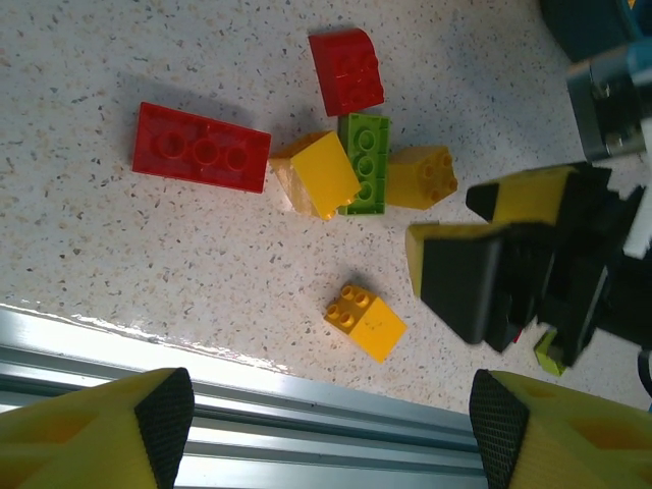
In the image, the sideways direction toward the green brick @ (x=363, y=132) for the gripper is right.
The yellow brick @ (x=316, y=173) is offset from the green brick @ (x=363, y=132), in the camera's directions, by 29 mm to the left, 32 mm down and 33 mm back.
